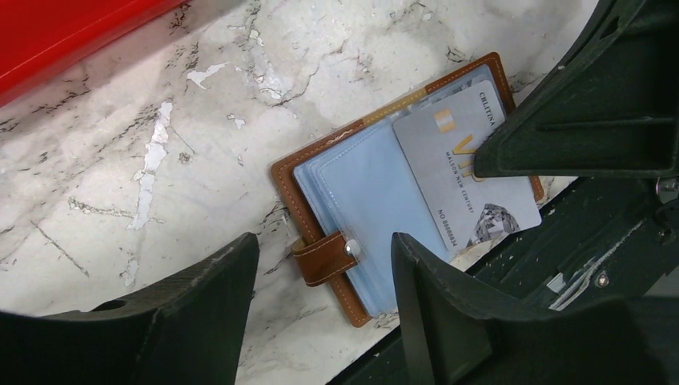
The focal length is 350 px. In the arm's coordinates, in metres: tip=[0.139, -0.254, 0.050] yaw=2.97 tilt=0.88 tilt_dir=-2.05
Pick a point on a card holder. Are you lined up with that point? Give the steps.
Card holder: at (323, 261)
Where the gripper would land if lowered straight down: (306, 230)
Offset right in the image ~ 0.006 m
Offset up in the image ~ -0.015 m
Image right, in the arm's axes = (cos(yaw), sin(yaw)) = (cos(2.97), sin(2.97)) = (-0.985, 0.171)
Image up, in the arm's axes = (-sin(yaw), cos(yaw)) = (-0.171, -0.985)
Move = offset right * image right + offset up * image up = 0.006 * (-0.985, 0.171) + (-0.015) * (-0.171, -0.985) = (-0.003, 0.016) m
New position = tip + move = (0.139, -0.254) + (-0.003, 0.016) = (0.136, -0.238) m
Distance to move = sqrt((-0.003)**2 + 0.016**2) = 0.016 m
Lined up (within 0.02 m)? 0.016 < 0.02, so yes
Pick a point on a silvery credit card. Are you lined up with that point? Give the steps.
Silvery credit card: at (482, 208)
Where the gripper would land if lowered straight down: (306, 230)
Offset right in the image ~ 0.097 m
Offset up in the image ~ 0.010 m
Image right, in the arm's axes = (cos(yaw), sin(yaw)) = (cos(2.97), sin(2.97)) = (-0.985, 0.171)
Image up, in the arm's axes = (-sin(yaw), cos(yaw)) = (-0.171, -0.985)
Move = offset right * image right + offset up * image up = 0.097 * (-0.985, 0.171) + 0.010 * (-0.171, -0.985) = (-0.097, 0.007) m
New position = tip + move = (0.139, -0.254) + (-0.097, 0.007) = (0.042, -0.247) m
Distance to move = sqrt((-0.097)**2 + 0.007**2) = 0.097 m
Lined up (within 0.02 m)? 0.097 >= 0.02, so no
